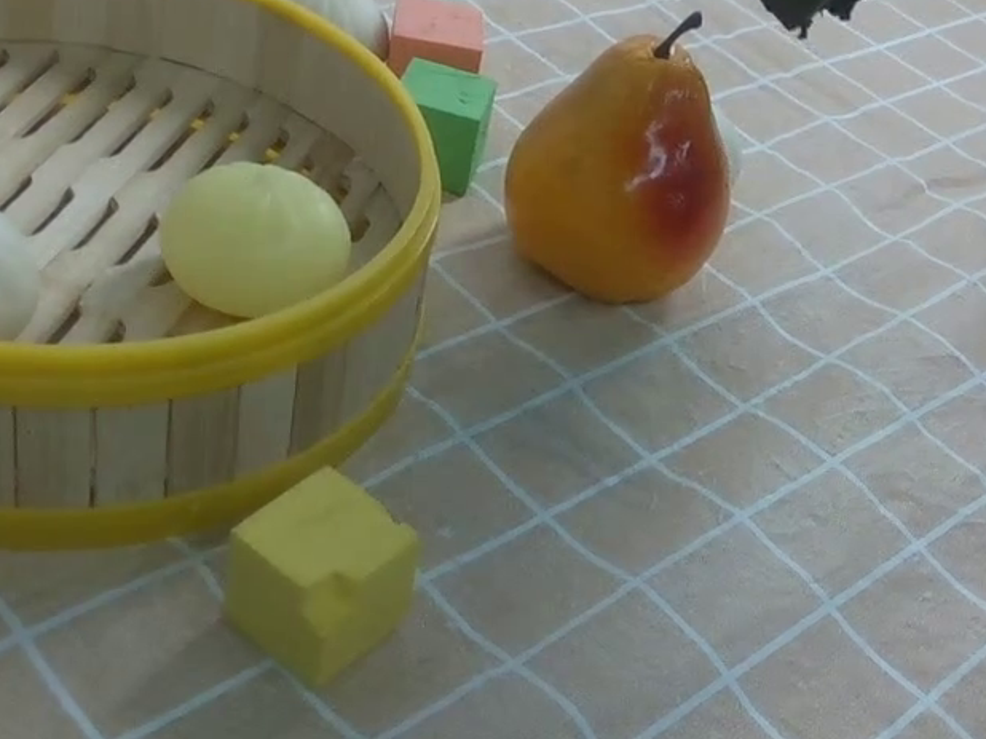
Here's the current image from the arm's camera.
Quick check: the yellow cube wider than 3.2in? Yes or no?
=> No.
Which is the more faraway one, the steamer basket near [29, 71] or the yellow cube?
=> The steamer basket.
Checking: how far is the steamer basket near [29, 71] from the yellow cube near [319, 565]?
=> 9.4in.
